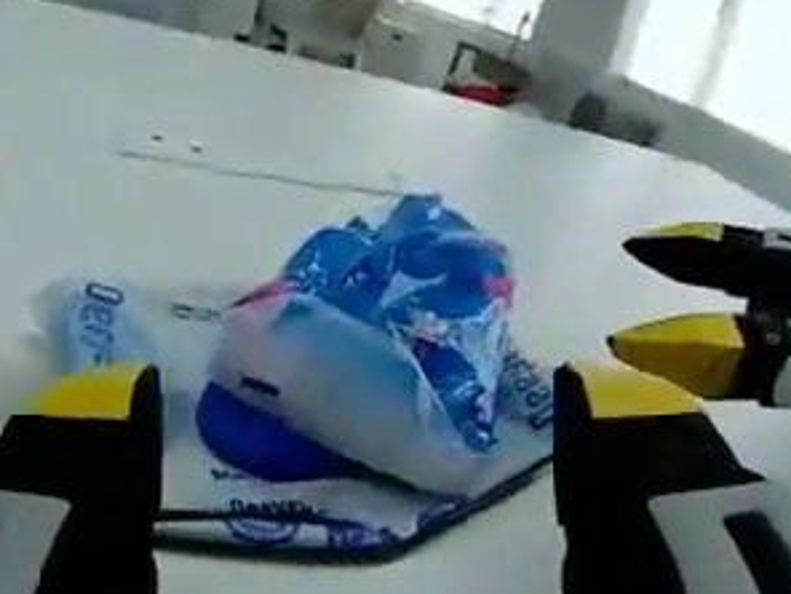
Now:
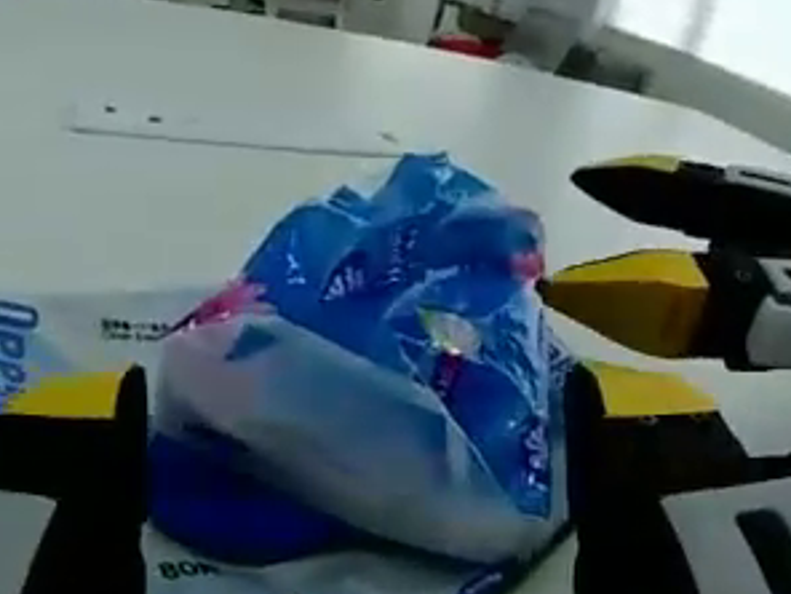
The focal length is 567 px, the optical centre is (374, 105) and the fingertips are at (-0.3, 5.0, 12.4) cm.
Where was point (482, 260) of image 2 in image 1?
[459, 276]
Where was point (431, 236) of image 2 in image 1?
[419, 254]
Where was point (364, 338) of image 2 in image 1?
[368, 321]
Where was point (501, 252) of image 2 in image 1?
[475, 273]
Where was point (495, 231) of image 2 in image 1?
[471, 256]
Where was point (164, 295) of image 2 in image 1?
[217, 287]
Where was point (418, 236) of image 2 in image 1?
[409, 253]
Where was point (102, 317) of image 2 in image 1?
[171, 301]
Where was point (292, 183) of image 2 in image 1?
[316, 211]
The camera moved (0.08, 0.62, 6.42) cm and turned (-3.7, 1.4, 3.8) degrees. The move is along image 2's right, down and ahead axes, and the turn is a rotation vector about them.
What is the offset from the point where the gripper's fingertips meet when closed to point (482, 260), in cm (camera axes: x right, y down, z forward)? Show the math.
Same point in image 1: (459, 276)
Lens distortion: too large to triangulate
Estimated depth ≈ 18.0 cm
Right of the camera ≈ 3.6 cm
Down from the camera ≈ 5.1 cm
Offset = (right, down, depth) − fingertips = (3.6, 5.1, 18.0) − (-0.3, 5.0, 12.4) = (3.9, 0.1, 5.6) cm
Between the fingers? no
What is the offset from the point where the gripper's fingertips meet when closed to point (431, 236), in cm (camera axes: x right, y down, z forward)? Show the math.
Same point in image 1: (419, 254)
Lens distortion: too large to triangulate
Estimated depth ≈ 17.6 cm
Right of the camera = (x − centre x) × depth ÷ focal length = (431 − 374) × 17.6 ÷ 567 = 1.8 cm
Down from the camera = (y − centre y) × depth ÷ focal length = (236 − 105) × 17.6 ÷ 567 = 4.1 cm
Offset = (right, down, depth) − fingertips = (1.8, 4.1, 17.6) − (-0.3, 5.0, 12.4) = (2.1, -0.9, 5.2) cm
Between the fingers? no
